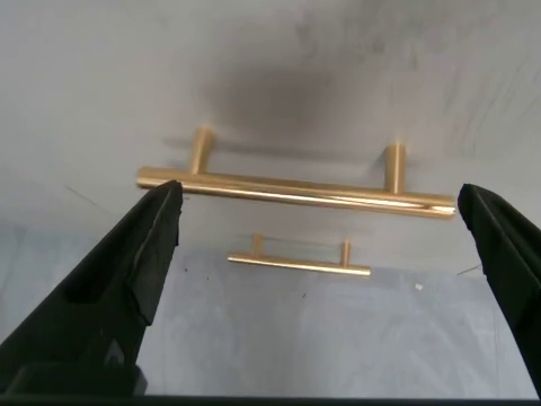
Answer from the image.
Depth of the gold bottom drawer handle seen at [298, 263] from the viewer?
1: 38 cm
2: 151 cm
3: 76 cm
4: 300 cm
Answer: 1
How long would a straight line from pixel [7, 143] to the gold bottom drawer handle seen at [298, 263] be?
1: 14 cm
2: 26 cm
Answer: 2
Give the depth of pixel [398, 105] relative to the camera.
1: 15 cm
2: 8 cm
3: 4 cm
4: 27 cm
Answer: 1
